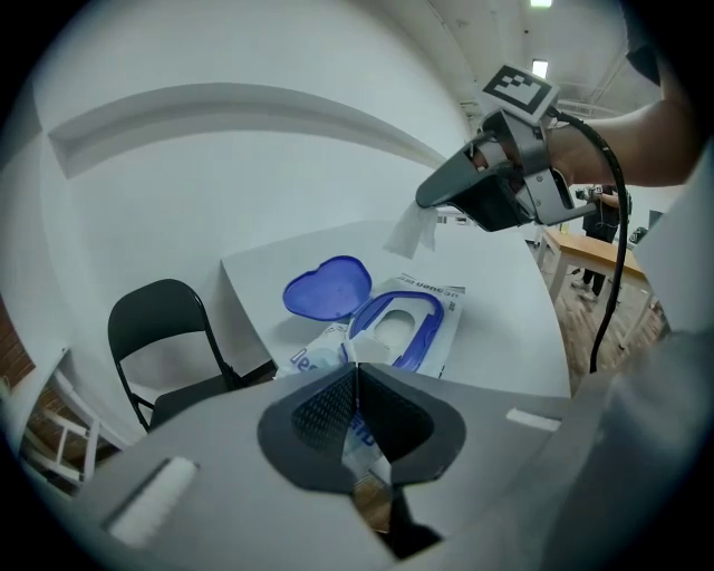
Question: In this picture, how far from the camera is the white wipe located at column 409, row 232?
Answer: Estimated at 19.1 centimetres.

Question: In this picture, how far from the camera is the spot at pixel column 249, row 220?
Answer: Estimated at 66.7 centimetres.

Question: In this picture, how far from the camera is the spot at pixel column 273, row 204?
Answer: Estimated at 72.9 centimetres.

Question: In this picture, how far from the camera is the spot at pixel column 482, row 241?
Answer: Estimated at 46.4 centimetres.

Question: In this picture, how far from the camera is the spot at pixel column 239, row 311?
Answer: Estimated at 72.8 centimetres.

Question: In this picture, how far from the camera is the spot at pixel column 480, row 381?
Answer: Estimated at 10.6 centimetres.

